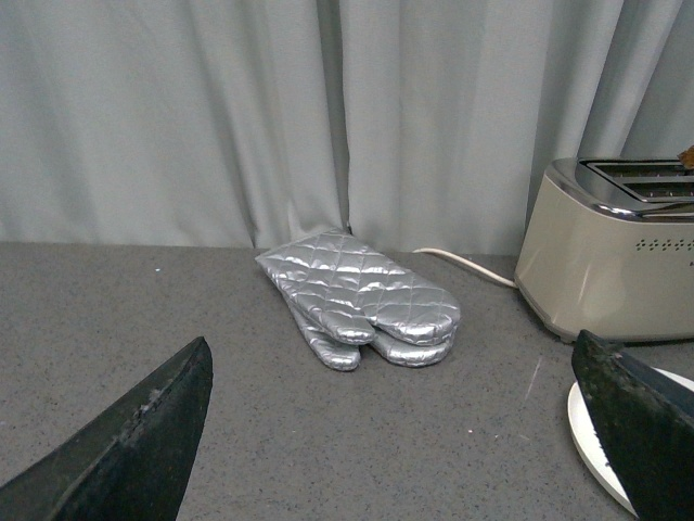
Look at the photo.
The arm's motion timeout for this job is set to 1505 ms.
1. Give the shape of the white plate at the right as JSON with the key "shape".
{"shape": "round"}
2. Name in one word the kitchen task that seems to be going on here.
Toasting
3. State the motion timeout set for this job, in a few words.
1505 ms
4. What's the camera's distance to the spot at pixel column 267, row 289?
About 598 mm from the camera.
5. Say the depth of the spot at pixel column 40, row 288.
Roughly 581 mm.
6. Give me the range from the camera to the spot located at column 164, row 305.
It's roughly 560 mm from the lens.
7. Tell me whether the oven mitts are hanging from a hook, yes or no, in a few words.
No, they're lying flat.
